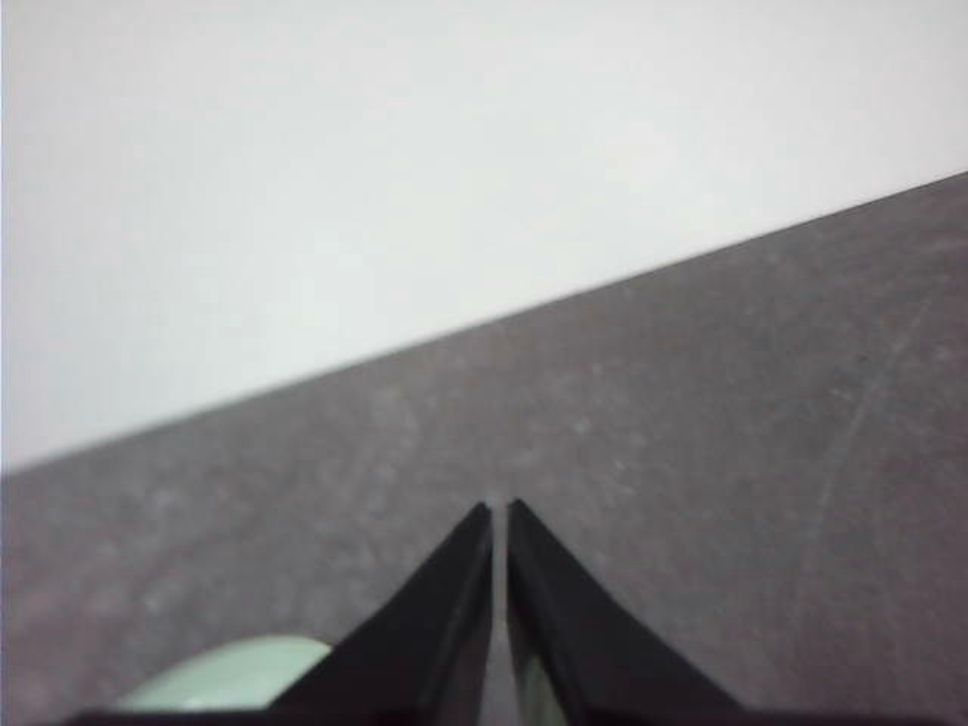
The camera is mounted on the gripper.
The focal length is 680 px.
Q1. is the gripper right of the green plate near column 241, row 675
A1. Yes

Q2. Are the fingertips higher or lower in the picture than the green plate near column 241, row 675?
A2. Higher

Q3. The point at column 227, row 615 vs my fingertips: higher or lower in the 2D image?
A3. Lower

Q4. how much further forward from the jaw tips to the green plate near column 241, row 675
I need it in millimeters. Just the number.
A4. 169

